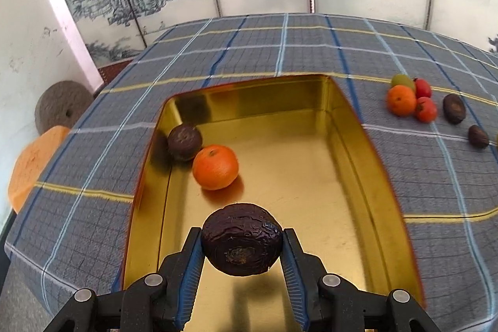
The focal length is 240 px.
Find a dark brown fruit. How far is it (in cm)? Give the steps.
Position in the image: (240, 239)
Endpoints: (201, 239), (282, 239)
Span in the image = 282 - 201 = 81 px
Real span ~ 3.7 cm
Depth = focal length * real span / span in the image = 240 * 3.7 / 81 = 11.0 cm
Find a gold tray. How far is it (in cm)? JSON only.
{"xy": [310, 165], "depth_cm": 21.8}
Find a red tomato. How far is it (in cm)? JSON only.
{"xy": [426, 111], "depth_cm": 21.4}
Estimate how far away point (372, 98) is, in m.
0.27
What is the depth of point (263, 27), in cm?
46.8
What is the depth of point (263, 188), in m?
0.21
